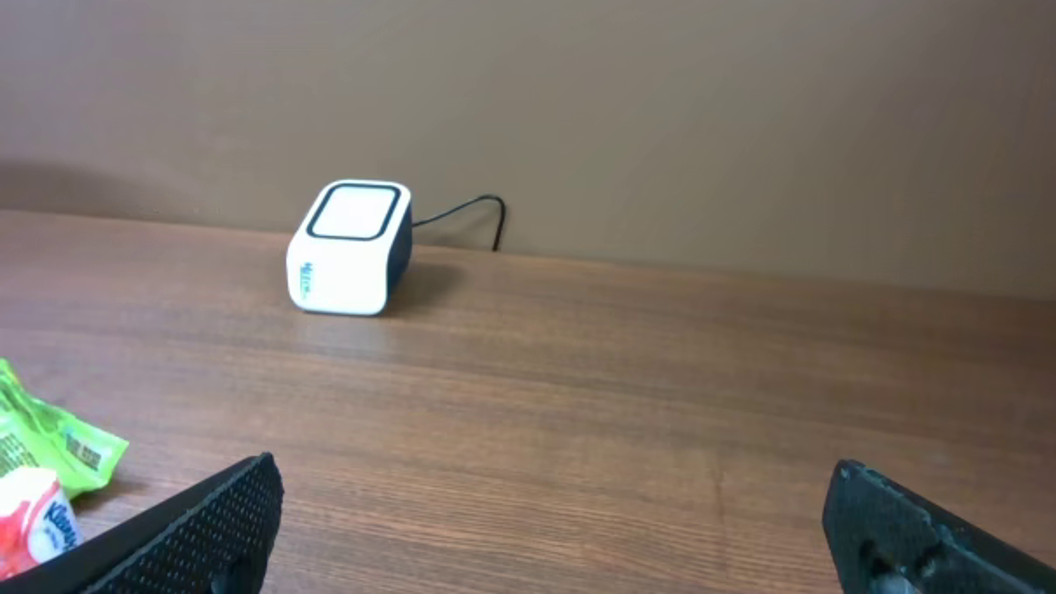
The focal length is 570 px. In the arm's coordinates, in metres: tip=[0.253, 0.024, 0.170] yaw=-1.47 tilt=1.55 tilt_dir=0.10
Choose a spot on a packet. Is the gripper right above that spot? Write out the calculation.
Packet: pixel (48, 439)
Spot straight below the gripper: below the image
Gap right in the image ≈ -0.278 m
Gap up in the image ≈ 0.173 m
Image right, in the arm's axes = (cos(yaw), sin(yaw)) = (cos(-1.47), sin(-1.47)) = (0.101, -0.995)
Image up, in the arm's axes = (-sin(yaw), cos(yaw)) = (0.995, 0.101)
Move = gap right × image right + gap up × image up = -0.278 × (0.101, -0.995) + 0.173 × (0.995, 0.101) = (0.144, 0.294) m
Goal = tip + move = (0.253, 0.024) + (0.144, 0.294) = (0.397, 0.318) m
Distance to move = √(0.144² + 0.294²) = 0.327 m
Lined up (within 0.02 m)? 0.327 ≥ 0.02, so no
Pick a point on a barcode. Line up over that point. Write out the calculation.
Barcode: pixel (88, 455)
Spot straight below the gripper: below the image
Gap right in the image ≈ -0.250 m
Gap up in the image ≈ 0.164 m
Image right, in the arm's axes = (cos(yaw), sin(yaw)) = (cos(-1.47), sin(-1.47)) = (0.101, -0.995)
Image up, in the arm's axes = (-sin(yaw), cos(yaw)) = (0.995, 0.101)
Move = gap right × image right + gap up × image up = -0.250 × (0.101, -0.995) + 0.164 × (0.995, 0.101) = (0.138, 0.265) m
Goal = tip + move = (0.253, 0.024) + (0.138, 0.265) = (0.391, 0.289) m
Distance to move = √(0.138² + 0.265²) = 0.299 m
Lined up to begin with (within 0.02 m)? 0.299 ≥ 0.02, so no
